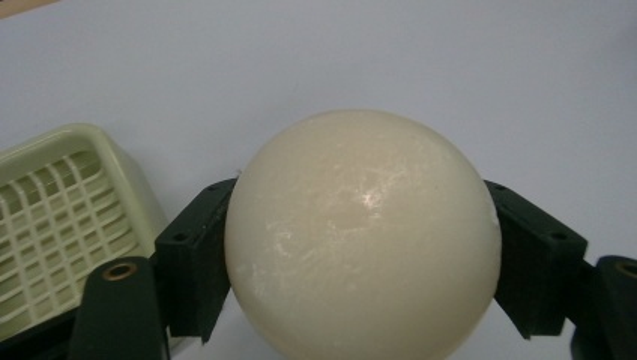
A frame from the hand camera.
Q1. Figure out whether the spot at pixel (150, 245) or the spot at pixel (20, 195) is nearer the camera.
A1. spot at pixel (150, 245)

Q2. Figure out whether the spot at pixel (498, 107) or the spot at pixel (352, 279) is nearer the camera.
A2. spot at pixel (352, 279)

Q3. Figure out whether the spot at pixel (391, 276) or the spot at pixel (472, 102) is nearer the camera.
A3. spot at pixel (391, 276)

